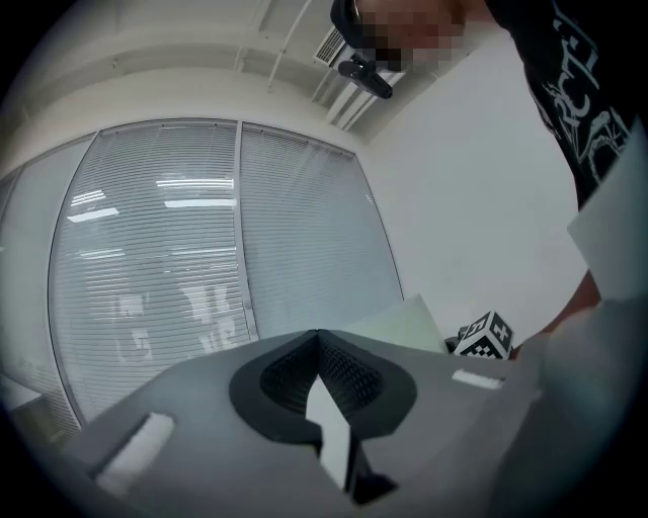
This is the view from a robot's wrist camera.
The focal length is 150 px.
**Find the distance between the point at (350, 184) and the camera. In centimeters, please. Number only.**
118

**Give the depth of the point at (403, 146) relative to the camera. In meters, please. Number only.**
1.21

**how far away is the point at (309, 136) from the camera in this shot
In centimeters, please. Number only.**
107

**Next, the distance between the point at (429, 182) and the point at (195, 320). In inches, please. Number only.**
68

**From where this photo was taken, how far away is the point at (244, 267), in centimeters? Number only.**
61

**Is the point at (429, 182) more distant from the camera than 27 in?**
yes

